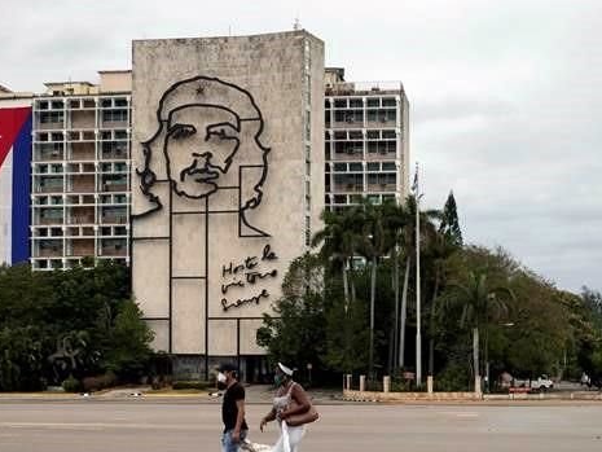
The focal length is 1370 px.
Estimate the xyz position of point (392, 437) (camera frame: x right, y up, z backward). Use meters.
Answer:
(1.90, -4.39, -28.93)

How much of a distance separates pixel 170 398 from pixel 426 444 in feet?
141

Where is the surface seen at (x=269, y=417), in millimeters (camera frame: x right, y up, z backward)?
(-394, -2394, -17276)

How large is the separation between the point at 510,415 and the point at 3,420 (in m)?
14.4

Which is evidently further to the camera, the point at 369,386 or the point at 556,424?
the point at 369,386

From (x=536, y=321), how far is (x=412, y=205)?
428 inches

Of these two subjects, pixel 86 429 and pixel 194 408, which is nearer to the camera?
pixel 86 429

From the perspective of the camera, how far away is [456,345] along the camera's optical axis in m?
79.1

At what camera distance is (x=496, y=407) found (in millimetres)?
47503

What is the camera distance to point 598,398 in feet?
183

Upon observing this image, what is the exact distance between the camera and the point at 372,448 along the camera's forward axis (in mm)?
25367

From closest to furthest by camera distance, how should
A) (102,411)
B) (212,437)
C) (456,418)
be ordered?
(212,437), (456,418), (102,411)

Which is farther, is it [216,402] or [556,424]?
[216,402]

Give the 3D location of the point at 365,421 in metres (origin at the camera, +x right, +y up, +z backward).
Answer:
(1.67, -5.08, -36.09)

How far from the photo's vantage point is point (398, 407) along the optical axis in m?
48.1

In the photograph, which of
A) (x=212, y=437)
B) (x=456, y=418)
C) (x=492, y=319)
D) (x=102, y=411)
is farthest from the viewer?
(x=492, y=319)

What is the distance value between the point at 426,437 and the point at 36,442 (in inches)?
316

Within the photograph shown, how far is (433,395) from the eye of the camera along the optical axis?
192 feet

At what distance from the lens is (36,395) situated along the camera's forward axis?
3005 inches

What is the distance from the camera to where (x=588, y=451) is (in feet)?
80.4

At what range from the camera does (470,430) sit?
103ft

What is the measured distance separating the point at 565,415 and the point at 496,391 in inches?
1446

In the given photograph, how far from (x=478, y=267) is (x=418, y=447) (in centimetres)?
5502
